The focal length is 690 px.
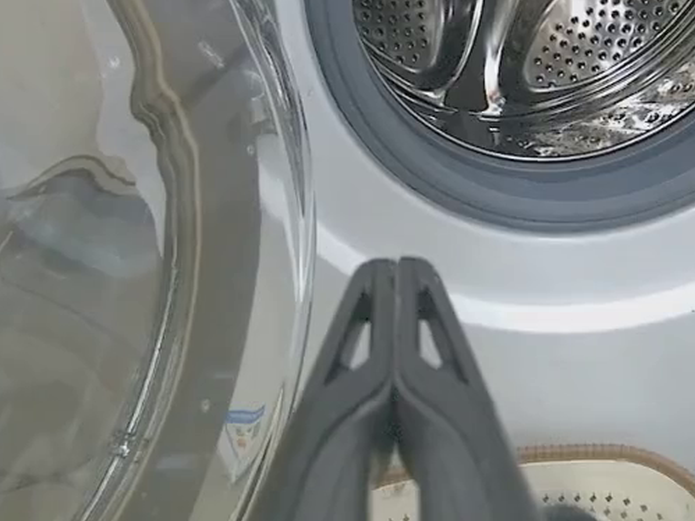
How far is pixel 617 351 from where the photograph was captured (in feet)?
1.717

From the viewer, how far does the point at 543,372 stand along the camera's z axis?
0.545m

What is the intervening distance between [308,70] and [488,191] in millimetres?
152

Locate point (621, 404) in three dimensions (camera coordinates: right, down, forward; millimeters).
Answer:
(231, 122, 559)

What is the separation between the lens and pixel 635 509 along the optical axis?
0.514 metres

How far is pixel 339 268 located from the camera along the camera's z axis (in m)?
0.499

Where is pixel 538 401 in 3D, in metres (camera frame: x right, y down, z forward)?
(0.160, 0.120, 0.566)

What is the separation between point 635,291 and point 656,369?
0.076m

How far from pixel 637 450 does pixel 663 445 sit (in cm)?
9.6

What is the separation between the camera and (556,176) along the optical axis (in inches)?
19.07

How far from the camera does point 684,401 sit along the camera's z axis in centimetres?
55.2

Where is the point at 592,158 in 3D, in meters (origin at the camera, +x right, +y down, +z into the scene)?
(0.179, -0.075, 0.484)

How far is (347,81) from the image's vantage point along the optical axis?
1.425 feet

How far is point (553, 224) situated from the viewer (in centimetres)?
48.3

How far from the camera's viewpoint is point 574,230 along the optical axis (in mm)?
484
